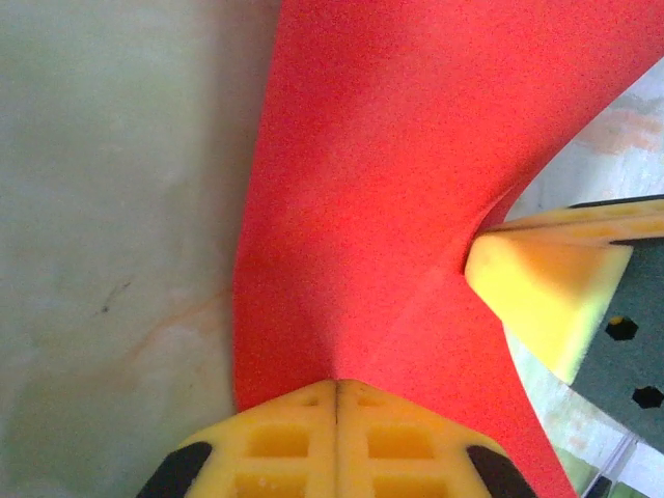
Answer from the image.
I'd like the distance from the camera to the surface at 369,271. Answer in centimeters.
About 9.0 cm

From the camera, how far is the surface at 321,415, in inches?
About 2.9 in

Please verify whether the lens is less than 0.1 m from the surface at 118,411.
Yes

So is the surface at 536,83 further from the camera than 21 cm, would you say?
No

